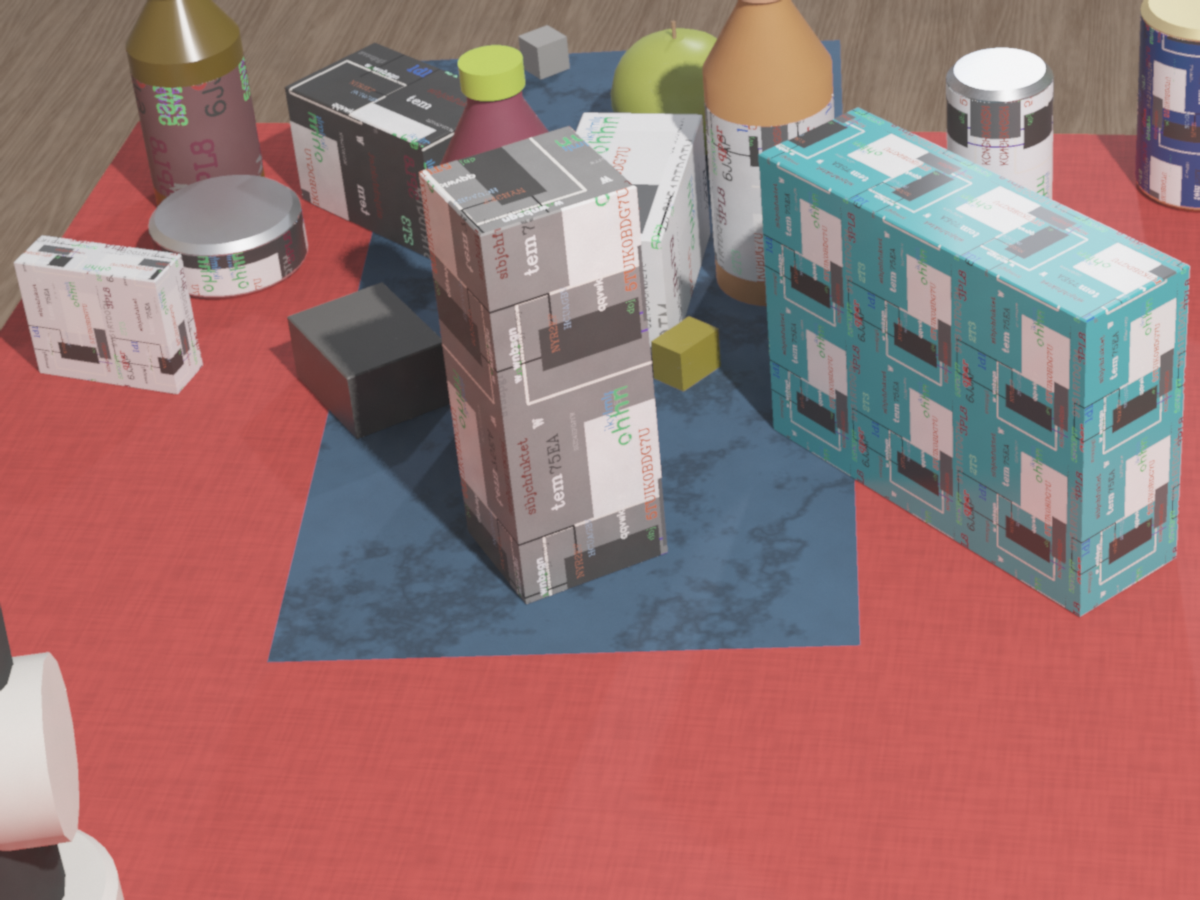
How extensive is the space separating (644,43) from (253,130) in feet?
0.75

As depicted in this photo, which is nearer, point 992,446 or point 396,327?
point 992,446

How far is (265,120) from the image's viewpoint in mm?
3222

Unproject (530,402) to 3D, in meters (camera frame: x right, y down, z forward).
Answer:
(-0.031, -0.021, 1.204)

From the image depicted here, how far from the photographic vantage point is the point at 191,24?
1.52 m

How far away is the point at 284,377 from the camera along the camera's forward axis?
4.718 feet

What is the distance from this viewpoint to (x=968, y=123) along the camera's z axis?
4.473 ft

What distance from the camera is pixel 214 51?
5.013 feet

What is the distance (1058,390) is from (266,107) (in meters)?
2.20

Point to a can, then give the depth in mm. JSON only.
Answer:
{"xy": [232, 234], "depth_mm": 1496}

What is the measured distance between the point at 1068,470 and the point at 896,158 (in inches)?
6.83

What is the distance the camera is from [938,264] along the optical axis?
3.922 feet

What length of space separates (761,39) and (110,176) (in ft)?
1.49

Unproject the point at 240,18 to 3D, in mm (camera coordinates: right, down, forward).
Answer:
(-453, -544, 3456)

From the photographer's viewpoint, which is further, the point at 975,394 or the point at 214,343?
the point at 214,343

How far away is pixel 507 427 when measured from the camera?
47.43 inches

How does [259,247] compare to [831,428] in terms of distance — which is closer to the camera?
[831,428]

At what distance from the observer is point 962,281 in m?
1.19
